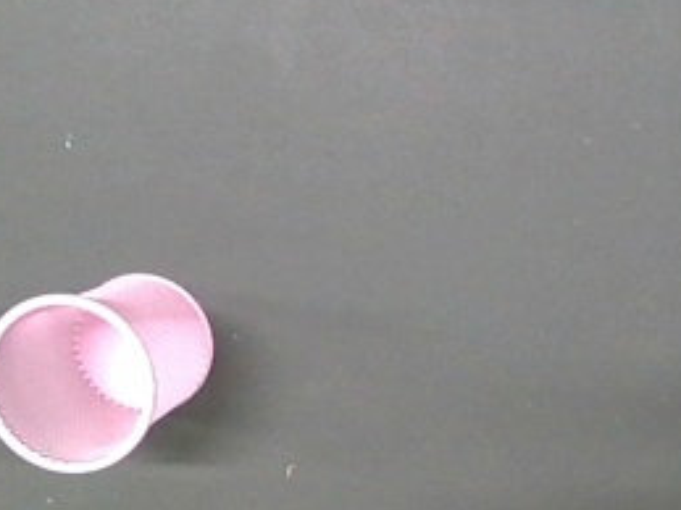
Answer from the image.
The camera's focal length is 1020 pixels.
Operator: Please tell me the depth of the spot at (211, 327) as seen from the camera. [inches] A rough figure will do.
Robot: 24 inches.
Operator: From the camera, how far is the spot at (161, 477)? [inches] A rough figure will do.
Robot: 24 inches.
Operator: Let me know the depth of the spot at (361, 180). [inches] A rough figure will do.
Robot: 22 inches.
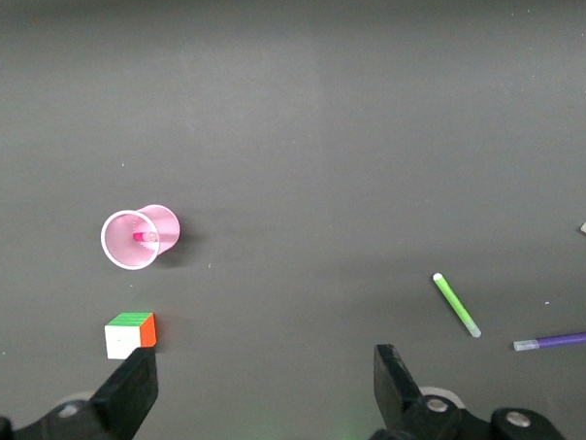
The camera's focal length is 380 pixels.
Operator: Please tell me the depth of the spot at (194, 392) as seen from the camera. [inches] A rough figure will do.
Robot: 27 inches.
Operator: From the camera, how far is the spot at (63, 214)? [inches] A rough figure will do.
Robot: 26 inches.
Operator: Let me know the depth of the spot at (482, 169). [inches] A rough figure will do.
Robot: 24 inches.
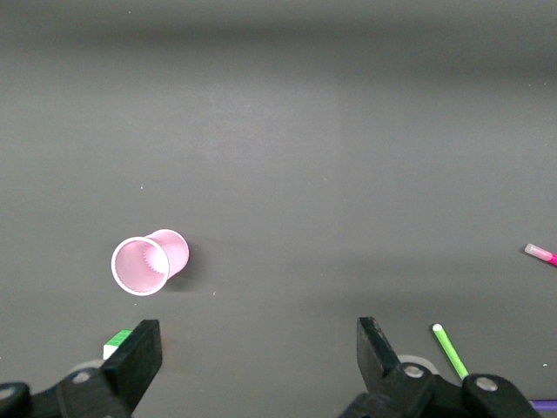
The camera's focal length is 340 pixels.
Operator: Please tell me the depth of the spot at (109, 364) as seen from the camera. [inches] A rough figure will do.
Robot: 5 inches.
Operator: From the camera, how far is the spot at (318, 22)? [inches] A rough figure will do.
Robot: 21 inches.
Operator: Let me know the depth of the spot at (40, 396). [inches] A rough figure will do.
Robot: 4 inches.
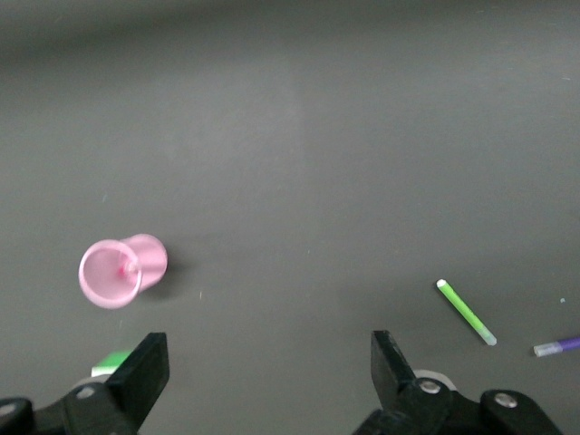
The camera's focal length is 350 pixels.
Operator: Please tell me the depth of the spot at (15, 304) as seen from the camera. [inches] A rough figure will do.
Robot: 24 inches.
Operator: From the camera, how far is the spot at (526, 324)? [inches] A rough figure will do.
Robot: 22 inches.
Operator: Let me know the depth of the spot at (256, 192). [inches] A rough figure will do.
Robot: 22 inches.
